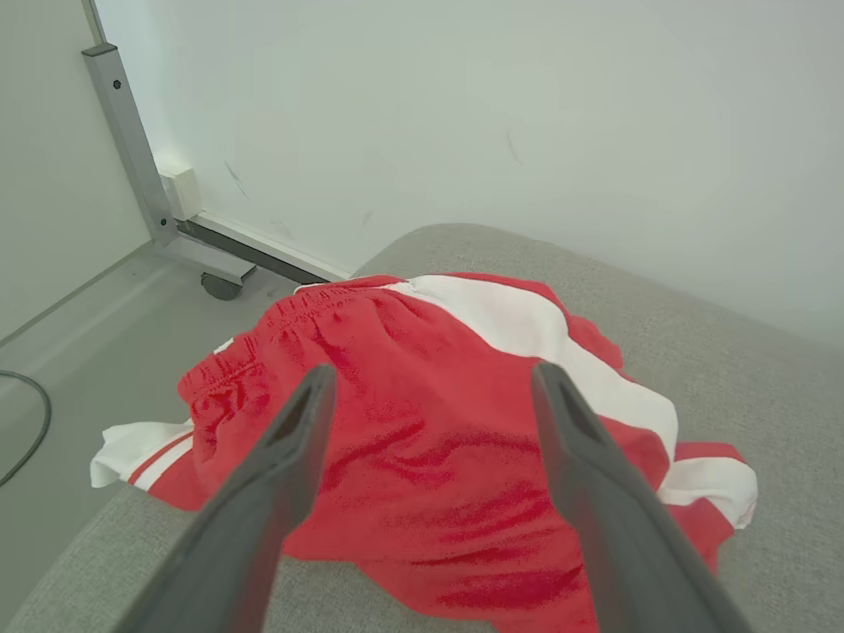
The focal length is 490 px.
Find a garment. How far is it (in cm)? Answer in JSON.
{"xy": [433, 513], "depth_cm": 20.5}
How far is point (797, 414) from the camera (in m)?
0.331
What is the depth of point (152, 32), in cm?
64.5
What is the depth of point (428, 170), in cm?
60.1
